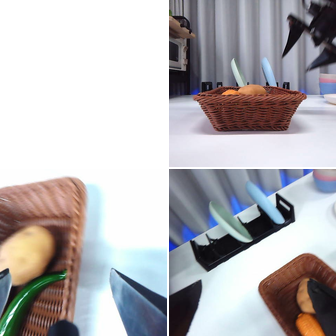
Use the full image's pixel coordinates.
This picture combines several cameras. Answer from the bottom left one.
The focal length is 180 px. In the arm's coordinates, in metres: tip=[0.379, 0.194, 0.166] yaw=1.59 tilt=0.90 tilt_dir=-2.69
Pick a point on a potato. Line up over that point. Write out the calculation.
Potato: pixel (25, 252)
Spot straight below the gripper: (107, 295)
Offset right in the picture ≈ -0.084 m
Offset up in the picture ≈ 0.049 m
Picture right, in the arm's axes = (cos(yaw), sin(yaw)) = (cos(1.59), sin(1.59)) = (-0.019, 1.000)
Picture up, in the arm's axes = (-sin(yaw), cos(yaw)) = (-1.000, -0.019)
Move = offset right · picture right + offset up · picture up = -0.084 · (-0.019, 1.000) + 0.049 · (-1.000, -0.019) = (-0.047, -0.085) m
Target = tip + move = (0.379, 0.194) + (-0.047, -0.085) = (0.332, 0.109) m
Length of the move = √((-0.047)² + (-0.085)²) = 0.097 m
Lined up to begin with (within 0.02 m)? 0.097 ≥ 0.02, so no
